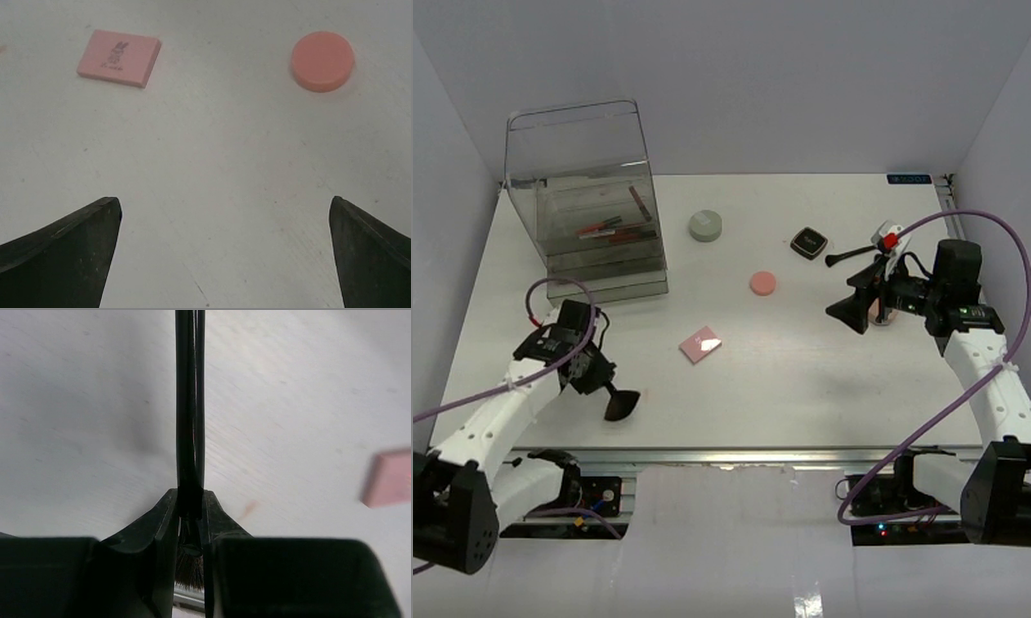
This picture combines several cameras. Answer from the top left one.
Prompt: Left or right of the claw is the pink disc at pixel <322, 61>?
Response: right

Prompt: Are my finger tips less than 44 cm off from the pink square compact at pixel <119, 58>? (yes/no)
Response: Yes.

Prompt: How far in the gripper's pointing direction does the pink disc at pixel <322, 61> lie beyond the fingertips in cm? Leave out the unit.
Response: 21.3

